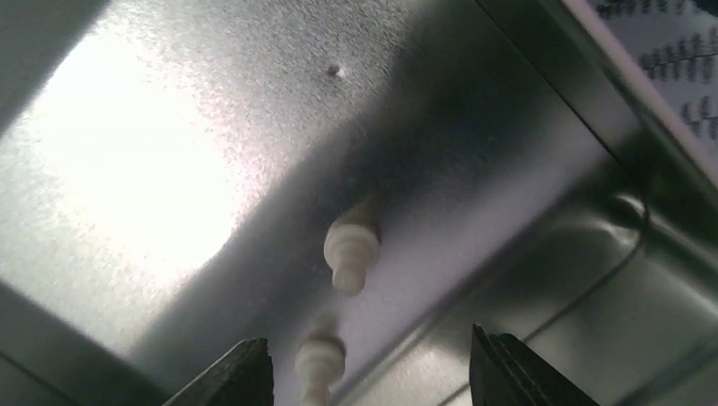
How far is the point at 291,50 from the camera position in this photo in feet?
0.40

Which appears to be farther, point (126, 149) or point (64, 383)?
point (64, 383)

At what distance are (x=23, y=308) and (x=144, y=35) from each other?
9.8cm

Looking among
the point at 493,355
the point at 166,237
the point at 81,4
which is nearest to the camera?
the point at 493,355

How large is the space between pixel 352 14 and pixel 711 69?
99 mm

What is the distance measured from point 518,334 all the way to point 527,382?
3.24 inches

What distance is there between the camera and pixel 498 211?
13.6 centimetres

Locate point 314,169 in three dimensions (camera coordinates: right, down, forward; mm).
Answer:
(-13, -9, 132)

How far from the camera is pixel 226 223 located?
137 millimetres

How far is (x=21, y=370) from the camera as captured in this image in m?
0.16

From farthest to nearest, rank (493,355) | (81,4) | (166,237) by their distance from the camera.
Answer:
(166,237), (81,4), (493,355)

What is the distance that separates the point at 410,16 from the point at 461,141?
0.04m

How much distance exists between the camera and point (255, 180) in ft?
0.44

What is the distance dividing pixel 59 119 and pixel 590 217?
155 mm

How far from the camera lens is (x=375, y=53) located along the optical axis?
0.404 ft

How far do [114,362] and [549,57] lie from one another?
6.50 inches

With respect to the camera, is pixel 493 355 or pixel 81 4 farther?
pixel 81 4

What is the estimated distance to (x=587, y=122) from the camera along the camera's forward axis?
0.12 metres

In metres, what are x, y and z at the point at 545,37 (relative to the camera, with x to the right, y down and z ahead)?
(0.049, -0.043, 0.117)

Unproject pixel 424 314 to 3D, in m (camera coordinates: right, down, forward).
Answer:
(0.021, 0.036, 0.148)

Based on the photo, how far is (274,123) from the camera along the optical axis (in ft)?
0.42

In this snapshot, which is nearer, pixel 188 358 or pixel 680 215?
pixel 680 215

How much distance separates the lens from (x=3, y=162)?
0.436 feet
